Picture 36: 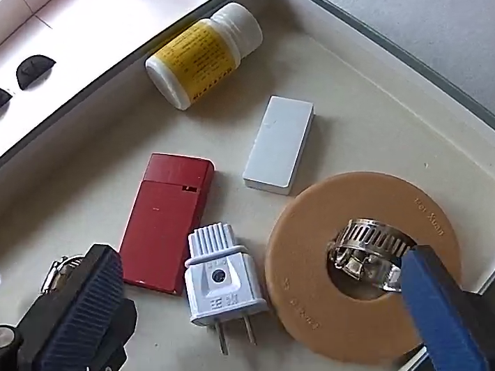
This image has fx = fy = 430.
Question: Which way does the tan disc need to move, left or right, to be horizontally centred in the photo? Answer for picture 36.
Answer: left

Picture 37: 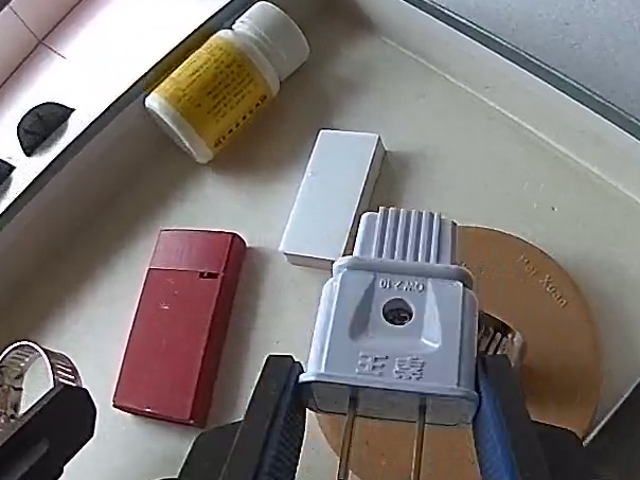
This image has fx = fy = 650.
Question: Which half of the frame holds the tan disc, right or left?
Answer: right

